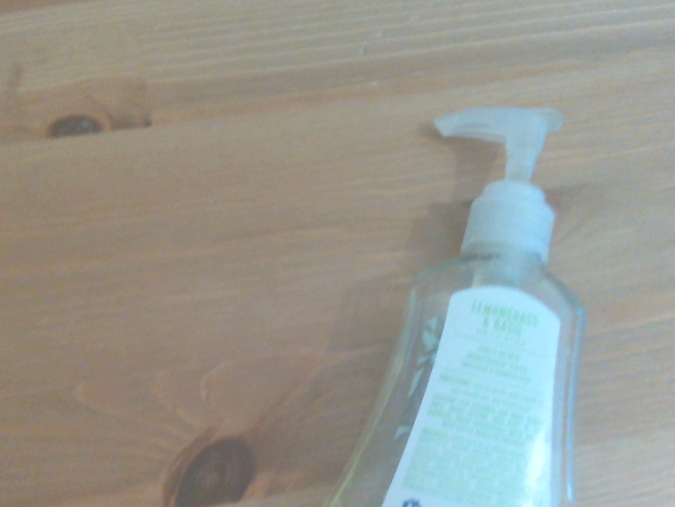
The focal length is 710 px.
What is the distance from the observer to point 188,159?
260mm

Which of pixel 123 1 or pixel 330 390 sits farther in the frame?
pixel 123 1

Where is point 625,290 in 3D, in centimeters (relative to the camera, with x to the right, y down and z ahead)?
(10.1, 1.3, 25.4)

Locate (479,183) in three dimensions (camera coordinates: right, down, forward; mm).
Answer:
(52, -26, 264)

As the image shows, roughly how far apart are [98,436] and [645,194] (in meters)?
0.208

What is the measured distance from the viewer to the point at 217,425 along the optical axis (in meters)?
0.231

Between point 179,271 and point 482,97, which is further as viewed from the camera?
point 482,97

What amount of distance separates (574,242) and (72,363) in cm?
17.8

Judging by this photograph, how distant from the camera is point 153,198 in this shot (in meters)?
0.254

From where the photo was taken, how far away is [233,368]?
0.237 metres

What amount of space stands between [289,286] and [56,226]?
0.084 m

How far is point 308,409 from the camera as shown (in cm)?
23.4

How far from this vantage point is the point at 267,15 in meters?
0.281

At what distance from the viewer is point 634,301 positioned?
0.831ft

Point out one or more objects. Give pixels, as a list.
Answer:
- bottle (481, 405)

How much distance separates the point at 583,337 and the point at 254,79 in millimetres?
151

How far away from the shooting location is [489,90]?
0.906 feet
